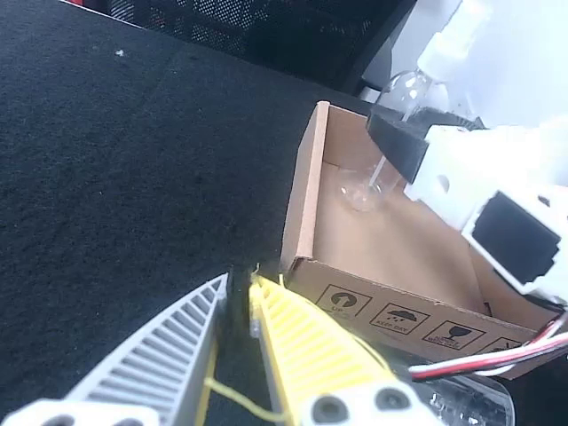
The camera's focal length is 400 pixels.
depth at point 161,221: 253 millimeters
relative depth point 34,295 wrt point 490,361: 59 millimeters
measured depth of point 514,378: 244 millimeters
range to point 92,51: 354 millimeters
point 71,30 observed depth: 366 millimeters
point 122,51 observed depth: 368 millimeters
